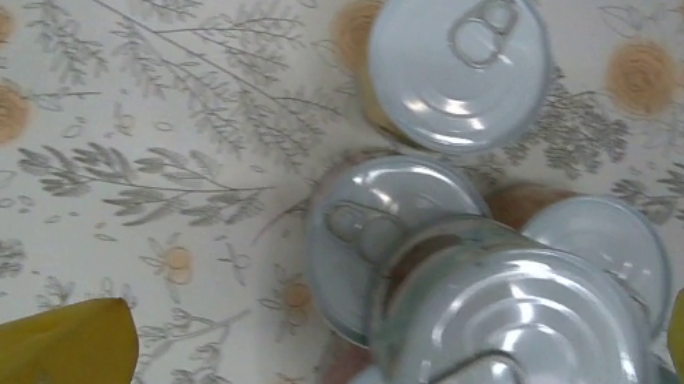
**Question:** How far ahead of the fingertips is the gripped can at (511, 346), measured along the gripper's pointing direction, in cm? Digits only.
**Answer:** 3.4

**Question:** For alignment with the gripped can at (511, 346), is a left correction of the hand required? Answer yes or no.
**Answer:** No.

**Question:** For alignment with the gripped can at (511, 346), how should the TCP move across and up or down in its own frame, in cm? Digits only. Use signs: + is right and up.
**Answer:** [3.0, -4.5]

